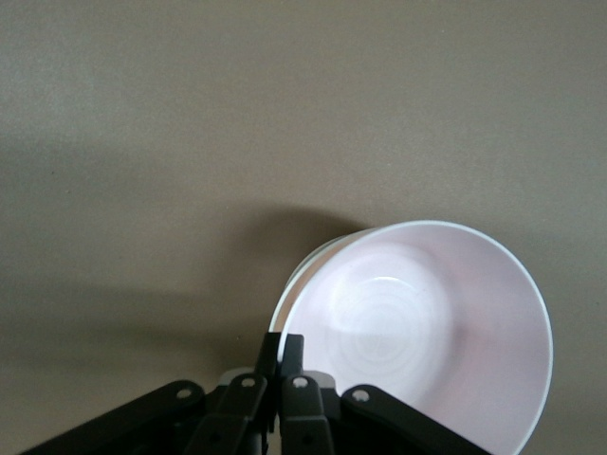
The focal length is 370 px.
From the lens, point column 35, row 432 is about 20 cm away.
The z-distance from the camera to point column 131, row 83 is 18 cm.
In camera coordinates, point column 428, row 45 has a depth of 20 cm.
